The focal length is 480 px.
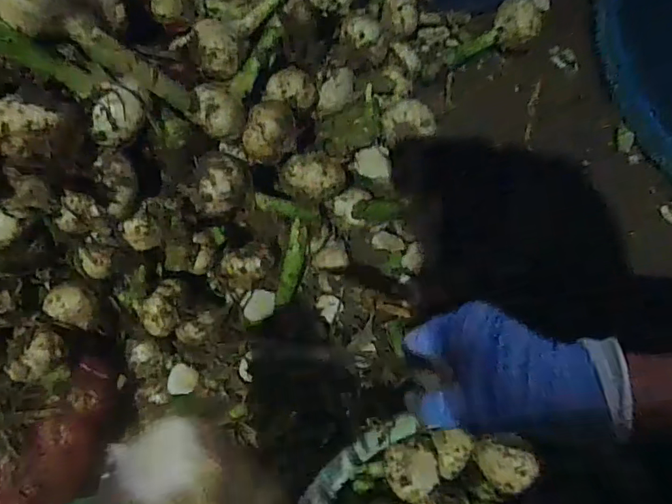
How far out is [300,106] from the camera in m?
0.441

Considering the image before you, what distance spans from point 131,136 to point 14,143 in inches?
2.98

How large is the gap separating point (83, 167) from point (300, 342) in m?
0.296

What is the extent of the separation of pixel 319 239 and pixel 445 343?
217 mm

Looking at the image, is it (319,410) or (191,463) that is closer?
(191,463)

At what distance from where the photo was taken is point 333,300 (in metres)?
0.542

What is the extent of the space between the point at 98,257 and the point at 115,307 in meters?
0.089

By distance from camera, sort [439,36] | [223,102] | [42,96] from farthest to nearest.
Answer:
[439,36], [223,102], [42,96]

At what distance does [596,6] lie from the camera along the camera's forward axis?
611mm

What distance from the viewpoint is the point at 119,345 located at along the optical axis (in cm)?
47.6

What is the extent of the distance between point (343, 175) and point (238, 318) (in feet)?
0.647

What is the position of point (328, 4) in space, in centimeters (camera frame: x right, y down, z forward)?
(-1.0, -26.6, 51.1)

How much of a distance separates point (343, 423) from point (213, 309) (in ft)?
0.610

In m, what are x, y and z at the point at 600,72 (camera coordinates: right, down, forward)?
(0.313, -0.216, 0.609)

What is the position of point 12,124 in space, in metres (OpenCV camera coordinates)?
(-0.200, -0.079, 0.275)

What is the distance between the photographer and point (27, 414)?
0.401 meters

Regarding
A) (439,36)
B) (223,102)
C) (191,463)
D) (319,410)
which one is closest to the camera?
(191,463)

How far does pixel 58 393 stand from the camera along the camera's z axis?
42.4 centimetres

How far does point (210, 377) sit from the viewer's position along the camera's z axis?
0.518 metres

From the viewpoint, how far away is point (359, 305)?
21.62 inches

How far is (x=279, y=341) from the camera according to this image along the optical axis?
527mm

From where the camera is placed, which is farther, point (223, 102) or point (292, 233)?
point (292, 233)

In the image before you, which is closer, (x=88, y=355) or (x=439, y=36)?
(x=88, y=355)
